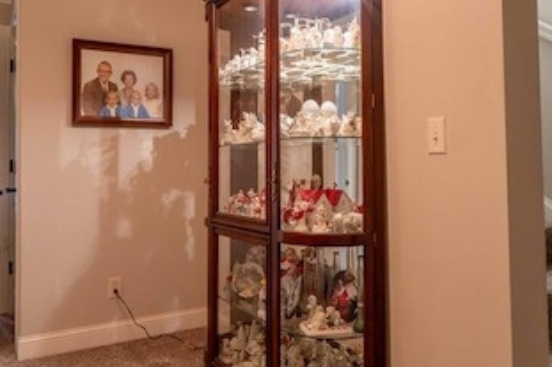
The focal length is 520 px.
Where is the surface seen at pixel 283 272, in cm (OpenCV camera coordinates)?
(3, 34, 204)

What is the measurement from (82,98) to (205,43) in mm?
881

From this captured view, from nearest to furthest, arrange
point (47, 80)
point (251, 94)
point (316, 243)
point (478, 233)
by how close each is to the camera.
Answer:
point (478, 233) < point (316, 243) < point (251, 94) < point (47, 80)

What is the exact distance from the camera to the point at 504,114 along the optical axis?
4.86ft

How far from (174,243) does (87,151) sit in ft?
2.60

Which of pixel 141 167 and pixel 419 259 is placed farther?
pixel 141 167

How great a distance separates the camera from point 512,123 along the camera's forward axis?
1.49 metres

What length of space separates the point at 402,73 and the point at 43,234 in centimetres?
219

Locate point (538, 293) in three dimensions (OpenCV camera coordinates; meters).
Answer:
(0.79, 0.32, 1.57)

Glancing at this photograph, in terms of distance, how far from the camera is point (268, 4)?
1991mm

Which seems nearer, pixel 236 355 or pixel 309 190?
pixel 309 190

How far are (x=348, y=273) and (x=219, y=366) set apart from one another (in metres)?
0.89

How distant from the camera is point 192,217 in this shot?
133 inches

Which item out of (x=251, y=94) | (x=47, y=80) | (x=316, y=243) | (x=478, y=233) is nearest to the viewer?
(x=478, y=233)

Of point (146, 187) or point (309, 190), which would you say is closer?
point (309, 190)

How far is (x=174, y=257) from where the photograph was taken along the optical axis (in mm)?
3347

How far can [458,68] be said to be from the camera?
63.4 inches

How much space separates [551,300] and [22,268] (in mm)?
2616

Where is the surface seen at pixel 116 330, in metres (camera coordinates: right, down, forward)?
(-0.95, 0.86, 3.16)

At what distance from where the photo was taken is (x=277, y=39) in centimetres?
199

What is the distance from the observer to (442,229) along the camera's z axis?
1701 millimetres

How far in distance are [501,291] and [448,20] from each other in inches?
33.6

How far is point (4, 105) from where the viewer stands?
363 cm
